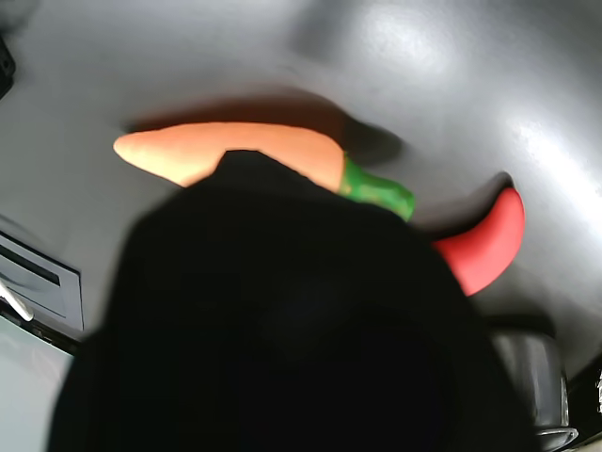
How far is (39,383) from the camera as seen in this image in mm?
413

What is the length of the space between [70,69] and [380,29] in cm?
15.1

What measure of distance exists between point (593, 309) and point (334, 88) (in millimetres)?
297

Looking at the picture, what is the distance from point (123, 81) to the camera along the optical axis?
0.17m

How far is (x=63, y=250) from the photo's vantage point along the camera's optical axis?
29.4 centimetres

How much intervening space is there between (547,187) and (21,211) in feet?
1.20

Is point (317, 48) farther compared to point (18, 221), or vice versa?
point (18, 221)

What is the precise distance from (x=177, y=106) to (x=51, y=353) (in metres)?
0.44

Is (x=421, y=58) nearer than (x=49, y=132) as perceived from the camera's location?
Yes

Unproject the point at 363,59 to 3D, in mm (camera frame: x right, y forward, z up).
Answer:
(29, 151, 69)

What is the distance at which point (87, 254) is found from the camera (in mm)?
292

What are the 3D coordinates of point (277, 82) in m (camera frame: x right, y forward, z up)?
(-0.006, 0.166, 0.063)

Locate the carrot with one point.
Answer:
(241, 137)

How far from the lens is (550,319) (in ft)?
0.91

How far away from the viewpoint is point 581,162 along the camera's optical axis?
0.538ft

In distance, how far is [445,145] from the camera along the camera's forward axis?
0.18 m

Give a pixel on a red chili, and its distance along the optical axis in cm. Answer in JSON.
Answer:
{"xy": [488, 245], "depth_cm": 19.1}

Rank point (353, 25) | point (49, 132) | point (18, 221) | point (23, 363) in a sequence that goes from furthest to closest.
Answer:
point (23, 363) > point (18, 221) > point (49, 132) > point (353, 25)

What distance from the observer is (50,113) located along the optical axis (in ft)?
0.63
